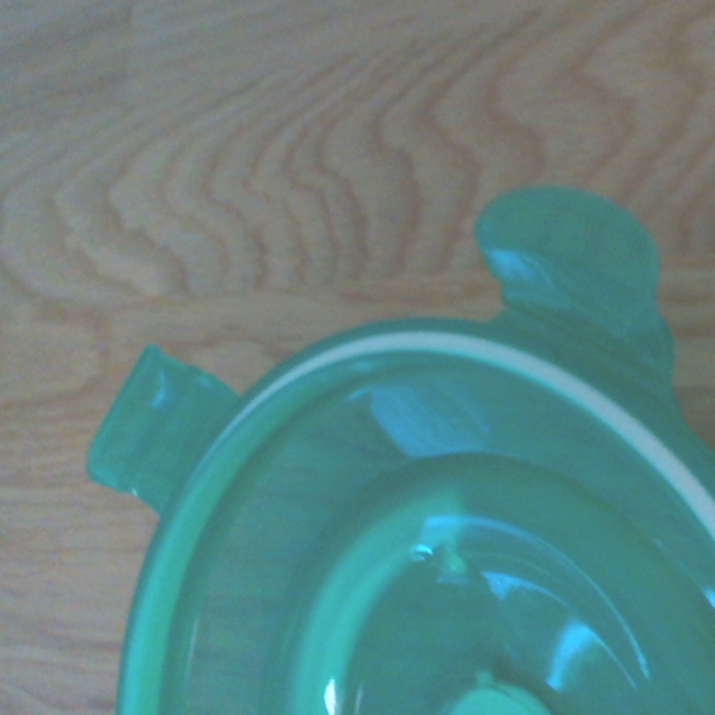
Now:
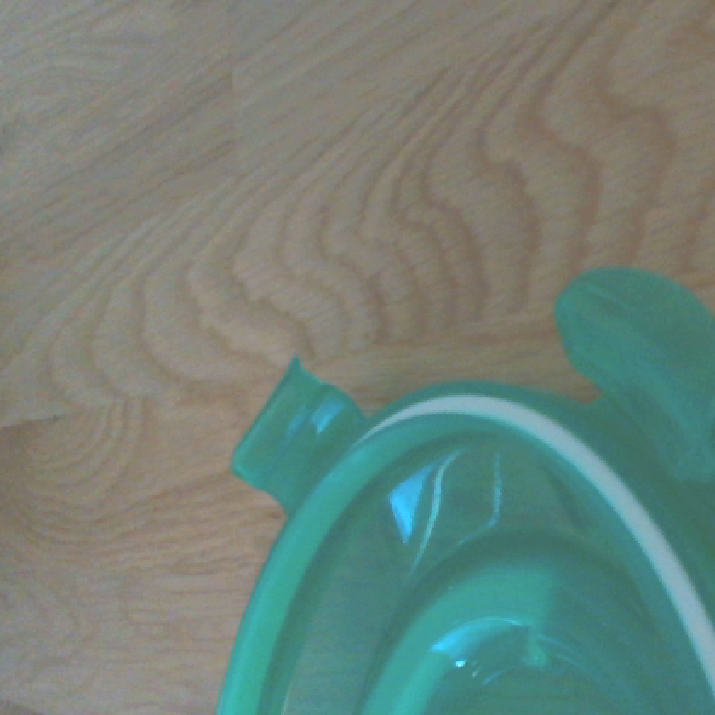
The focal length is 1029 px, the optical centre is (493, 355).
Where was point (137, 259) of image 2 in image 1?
[0, 170]
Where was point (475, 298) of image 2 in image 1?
[354, 259]
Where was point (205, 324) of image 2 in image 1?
[72, 243]
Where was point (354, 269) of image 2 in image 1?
[239, 216]
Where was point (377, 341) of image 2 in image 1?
[254, 283]
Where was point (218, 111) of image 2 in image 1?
[112, 45]
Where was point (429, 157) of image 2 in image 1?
[326, 130]
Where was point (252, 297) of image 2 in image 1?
[128, 225]
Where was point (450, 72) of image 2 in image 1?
[355, 60]
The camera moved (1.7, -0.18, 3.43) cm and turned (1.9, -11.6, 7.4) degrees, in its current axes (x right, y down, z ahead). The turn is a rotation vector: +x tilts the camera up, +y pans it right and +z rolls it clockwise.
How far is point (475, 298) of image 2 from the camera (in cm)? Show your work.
Same point in image 1: (354, 259)
Lens distortion: small
Without the rotation = (354, 259) rotated by (-1.9, 11.6, -7.4) degrees = (554, 299)
Shift in x = 554 − 475 = 79 px
Pixels from centre = 554 − 493 = 61 px
Depth = (focal length × move right − pixels from centre × move ahead) ÷ shift = (1029 × 1.7 − 61 × 3.43) ÷ 79 = (1749.3 − 209.23) ÷ 79 = 1540.07 ÷ 79 = 19.5 cm
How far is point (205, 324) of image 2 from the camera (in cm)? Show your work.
Same point in image 1: (72, 243)
Lens distortion: small
Without the rotation = (72, 243) rotated by (-1.9, 11.6, -7.4) degrees = (292, 322)
Shift in x = 292 − 205 = 87 px
Pixels from centre = 292 − 493 = -201 px
Depth = (focal length × move right − pixels from centre × move ahead) ÷ shift = (1029 × 1.7 − (-201) × 3.43) ÷ 87 = (1749.3 − (-689.43)) ÷ 87 = 2438.73 ÷ 87 = 28.0 cm
